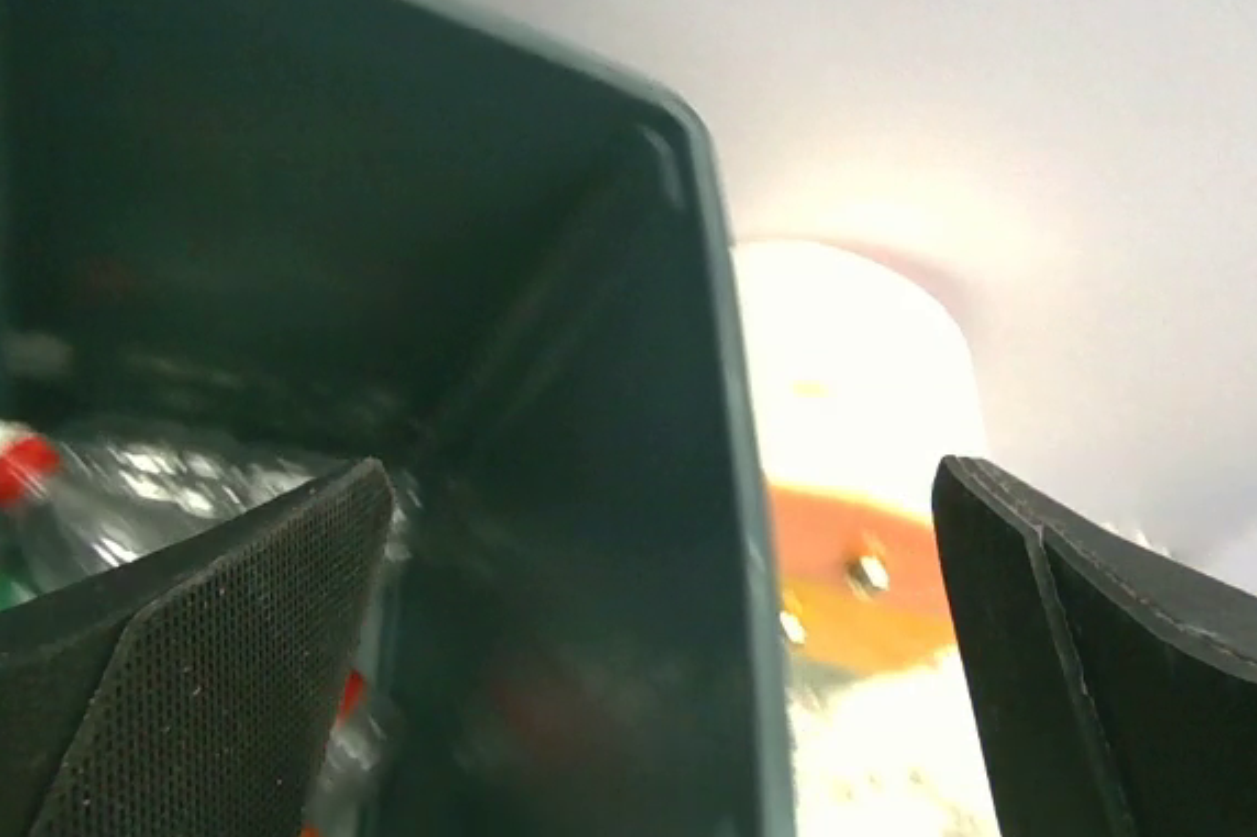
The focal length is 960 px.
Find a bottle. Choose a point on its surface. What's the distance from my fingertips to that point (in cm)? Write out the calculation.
Where the fingertips would meet: pixel (658, 475), depth: about 14.9 cm
Bottle: pixel (91, 530), depth: about 44.6 cm
Forward = object depth - fingertip depth = 44.6 - 14.9 = 29.7 cm
Right of the fingertips: about -28.3 cm
Down from the fingertips: about 6.3 cm
Distance = sqrt(forward^2 + right^2 + down^2) = sqrt(29.7^2 + (-28.3)^2 + 6.3^2) = 41.5 cm
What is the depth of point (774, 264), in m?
0.55
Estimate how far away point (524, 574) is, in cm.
40.0
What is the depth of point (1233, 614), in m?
0.08
